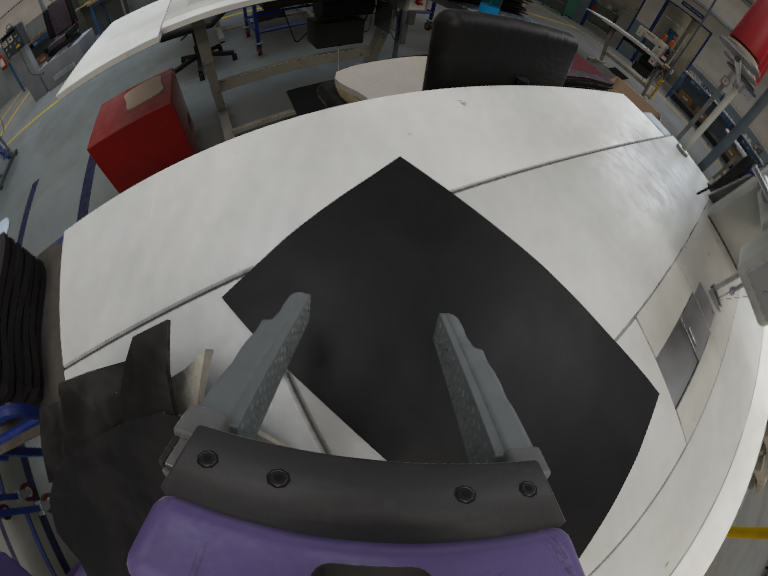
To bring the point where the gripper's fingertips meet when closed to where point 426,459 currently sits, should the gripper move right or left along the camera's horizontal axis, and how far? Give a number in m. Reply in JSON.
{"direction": "right", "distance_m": 0.033}

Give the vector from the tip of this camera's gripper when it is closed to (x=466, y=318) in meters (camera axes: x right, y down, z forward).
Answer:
(0.066, 0.006, 0.046)

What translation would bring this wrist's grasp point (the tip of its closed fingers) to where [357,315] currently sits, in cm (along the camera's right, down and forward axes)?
(-1.2, 0.2, 3.8)

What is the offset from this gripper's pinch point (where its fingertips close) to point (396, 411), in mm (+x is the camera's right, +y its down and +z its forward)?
(14, 63, 15)

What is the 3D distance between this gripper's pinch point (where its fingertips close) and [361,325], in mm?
38

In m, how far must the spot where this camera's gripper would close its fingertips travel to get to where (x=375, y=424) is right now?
0.07

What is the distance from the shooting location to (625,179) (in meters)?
0.33

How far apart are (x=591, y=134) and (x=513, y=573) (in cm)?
53.7

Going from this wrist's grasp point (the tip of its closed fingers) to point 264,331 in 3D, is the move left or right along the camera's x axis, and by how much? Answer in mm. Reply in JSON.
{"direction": "left", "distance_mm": 43}

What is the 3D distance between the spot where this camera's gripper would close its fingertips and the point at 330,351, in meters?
0.05

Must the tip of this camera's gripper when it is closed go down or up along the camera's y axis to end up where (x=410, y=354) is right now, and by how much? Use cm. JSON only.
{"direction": "down", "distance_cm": 2.8}

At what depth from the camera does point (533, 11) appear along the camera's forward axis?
373.2 centimetres

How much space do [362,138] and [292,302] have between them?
204 millimetres

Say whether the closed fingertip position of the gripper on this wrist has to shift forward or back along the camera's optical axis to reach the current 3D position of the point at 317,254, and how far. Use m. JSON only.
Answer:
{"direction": "forward", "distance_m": 0.052}

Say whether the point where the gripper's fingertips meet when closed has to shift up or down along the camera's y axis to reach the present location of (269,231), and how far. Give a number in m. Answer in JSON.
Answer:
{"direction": "up", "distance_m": 0.061}

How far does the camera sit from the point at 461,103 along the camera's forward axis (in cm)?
32.6

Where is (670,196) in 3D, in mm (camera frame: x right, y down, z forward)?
(505, -161, 346)

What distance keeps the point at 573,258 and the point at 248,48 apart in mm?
2653

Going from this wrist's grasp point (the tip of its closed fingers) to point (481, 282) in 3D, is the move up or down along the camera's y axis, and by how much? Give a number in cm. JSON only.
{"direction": "up", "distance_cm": 2.1}

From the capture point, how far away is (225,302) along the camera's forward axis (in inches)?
7.78
